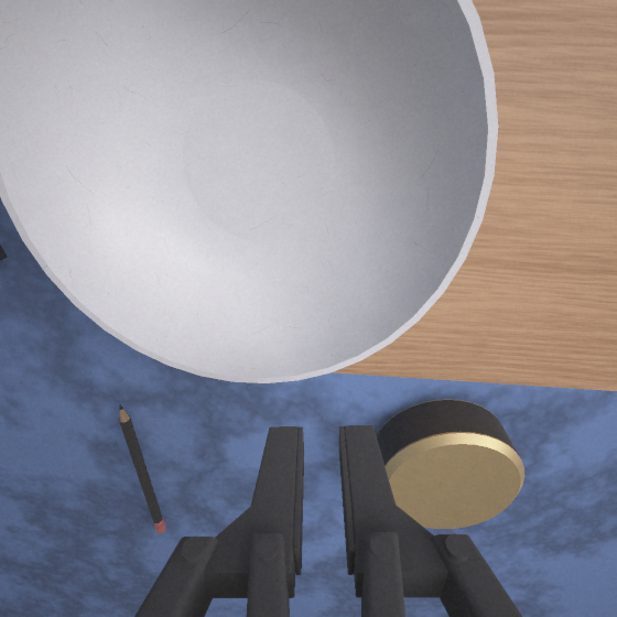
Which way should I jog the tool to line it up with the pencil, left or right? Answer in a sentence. For alignment with the pencil, the direction of travel is left.
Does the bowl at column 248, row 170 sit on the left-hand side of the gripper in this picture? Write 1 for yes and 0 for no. 1
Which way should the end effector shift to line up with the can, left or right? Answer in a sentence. The can is positioned to the gripper's right.
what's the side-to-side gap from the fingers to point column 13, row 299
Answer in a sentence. To line the gripper up with point column 13, row 299, it needs to move 169 mm to the left.
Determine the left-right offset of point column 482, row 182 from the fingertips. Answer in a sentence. The left/right gap between the gripper fingers and point column 482, row 182 measures 53 mm to the right.
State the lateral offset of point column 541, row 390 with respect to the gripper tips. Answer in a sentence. Taken left-right from the claw, point column 541, row 390 is located 137 mm to the right.
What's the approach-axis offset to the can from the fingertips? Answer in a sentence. The axial distance from the jaws to the can is 64 mm.
